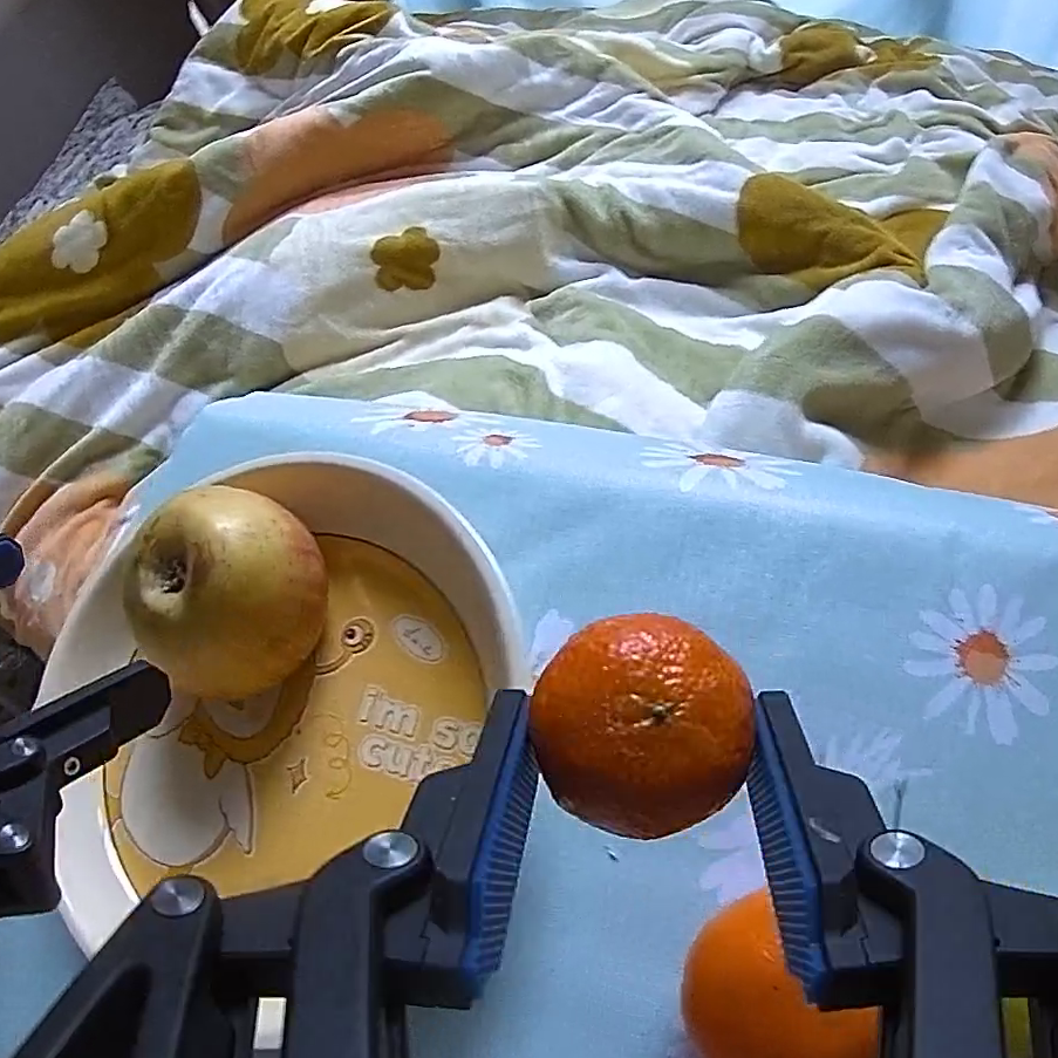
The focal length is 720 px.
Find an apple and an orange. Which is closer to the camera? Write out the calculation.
Apple: at (226, 581), depth ~ 18.6 cm
Orange: at (636, 708), depth ~ 9.9 cm
Compare the depths: 9.9 < 18.6
Closer: orange
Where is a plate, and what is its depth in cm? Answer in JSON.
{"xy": [233, 793], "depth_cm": 20.6}
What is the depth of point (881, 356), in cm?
42.6
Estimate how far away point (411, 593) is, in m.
0.24
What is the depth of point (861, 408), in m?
0.42
